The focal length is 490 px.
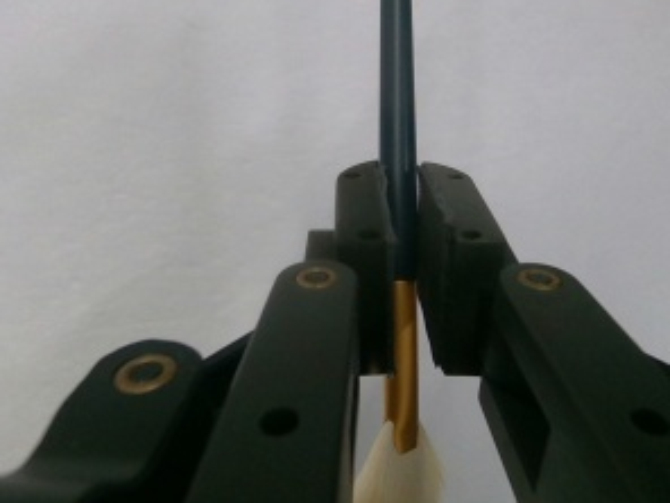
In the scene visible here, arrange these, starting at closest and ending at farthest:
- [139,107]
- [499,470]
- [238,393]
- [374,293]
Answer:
[238,393] < [374,293] < [499,470] < [139,107]

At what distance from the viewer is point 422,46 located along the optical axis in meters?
0.186

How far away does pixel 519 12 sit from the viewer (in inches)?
7.49

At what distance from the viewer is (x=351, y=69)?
0.183 m

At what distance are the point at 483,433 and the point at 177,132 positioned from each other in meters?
0.147

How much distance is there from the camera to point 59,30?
18.3 cm

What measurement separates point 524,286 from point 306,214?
106 mm

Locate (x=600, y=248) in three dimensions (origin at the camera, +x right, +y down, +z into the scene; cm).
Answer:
(9.8, -0.1, 17.3)

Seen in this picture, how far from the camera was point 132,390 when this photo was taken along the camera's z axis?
63mm

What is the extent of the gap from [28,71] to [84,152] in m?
0.037

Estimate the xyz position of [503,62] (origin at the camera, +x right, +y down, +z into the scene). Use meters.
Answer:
(0.066, -0.073, 0.186)

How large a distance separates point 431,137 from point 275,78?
2.41 inches

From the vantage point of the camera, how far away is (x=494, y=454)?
0.520 ft

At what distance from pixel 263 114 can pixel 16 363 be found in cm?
11.4

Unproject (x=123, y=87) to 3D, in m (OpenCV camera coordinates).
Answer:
(-0.075, -0.058, 0.180)

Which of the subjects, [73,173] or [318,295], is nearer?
[318,295]

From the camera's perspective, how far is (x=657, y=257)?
173 mm

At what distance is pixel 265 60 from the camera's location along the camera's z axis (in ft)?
0.600

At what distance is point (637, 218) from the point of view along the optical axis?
0.576ft

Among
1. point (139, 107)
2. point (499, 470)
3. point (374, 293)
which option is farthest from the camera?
point (139, 107)

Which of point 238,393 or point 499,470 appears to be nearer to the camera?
point 238,393

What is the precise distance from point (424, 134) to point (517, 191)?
0.131 feet

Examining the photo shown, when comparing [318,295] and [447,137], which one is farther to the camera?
[447,137]
